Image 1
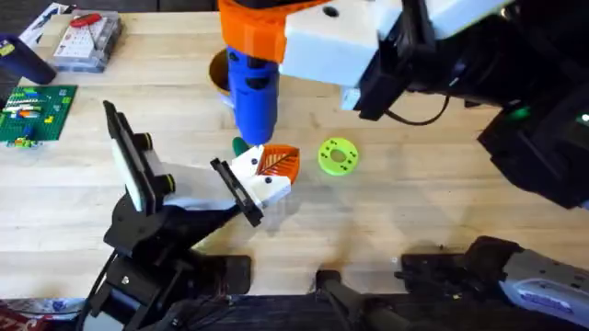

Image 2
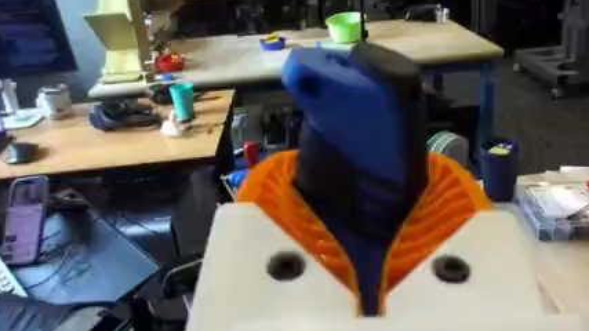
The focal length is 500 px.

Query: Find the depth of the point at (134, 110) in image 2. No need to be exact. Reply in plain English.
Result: Approximately 1.8 metres.
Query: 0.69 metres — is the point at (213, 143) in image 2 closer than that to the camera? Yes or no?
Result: no
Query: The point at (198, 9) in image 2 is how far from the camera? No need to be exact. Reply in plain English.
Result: Approximately 4.1 metres.
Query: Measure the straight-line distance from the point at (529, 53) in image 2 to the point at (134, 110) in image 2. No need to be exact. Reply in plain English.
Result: The distance is about 3.3 metres.
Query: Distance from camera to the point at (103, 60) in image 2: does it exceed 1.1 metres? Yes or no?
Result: yes
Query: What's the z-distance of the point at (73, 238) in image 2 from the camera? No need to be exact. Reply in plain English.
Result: Approximately 0.9 metres.
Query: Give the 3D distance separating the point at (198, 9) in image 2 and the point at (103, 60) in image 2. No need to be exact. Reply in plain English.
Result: approx 1.5 metres
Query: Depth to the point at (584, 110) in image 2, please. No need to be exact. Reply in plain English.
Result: 3.1 metres or so.
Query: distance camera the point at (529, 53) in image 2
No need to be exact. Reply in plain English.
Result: It's roughly 3.8 metres from the lens.
